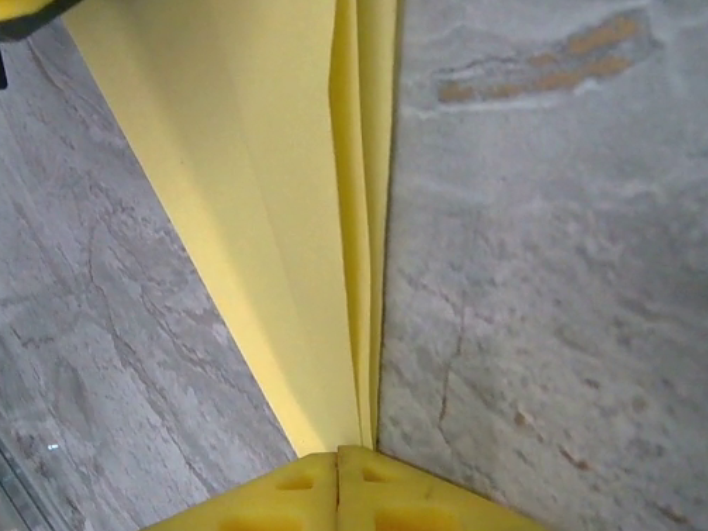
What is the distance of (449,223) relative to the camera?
0.07m

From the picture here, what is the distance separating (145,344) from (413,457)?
0.270 ft

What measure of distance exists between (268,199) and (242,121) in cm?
1.4

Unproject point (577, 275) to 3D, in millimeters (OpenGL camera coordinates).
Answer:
(25, -1, -63)

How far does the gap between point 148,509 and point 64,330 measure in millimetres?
63

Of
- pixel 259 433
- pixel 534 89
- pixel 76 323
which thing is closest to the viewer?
pixel 534 89

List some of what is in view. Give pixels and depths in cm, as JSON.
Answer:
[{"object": "folded layers", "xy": [303, 186], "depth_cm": 8.3}]

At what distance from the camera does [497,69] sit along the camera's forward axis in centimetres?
6.4

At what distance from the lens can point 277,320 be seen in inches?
3.78

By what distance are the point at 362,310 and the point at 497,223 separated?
24 millimetres

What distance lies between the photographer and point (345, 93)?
74 millimetres

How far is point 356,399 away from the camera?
87 mm

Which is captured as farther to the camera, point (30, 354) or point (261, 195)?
point (30, 354)

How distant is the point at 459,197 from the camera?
7.1cm

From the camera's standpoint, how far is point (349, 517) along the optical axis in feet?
0.23

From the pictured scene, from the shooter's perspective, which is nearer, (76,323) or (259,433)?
(259,433)

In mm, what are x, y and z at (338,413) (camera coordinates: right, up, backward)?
(-3, -24, -90)

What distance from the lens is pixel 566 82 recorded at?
0.06 m
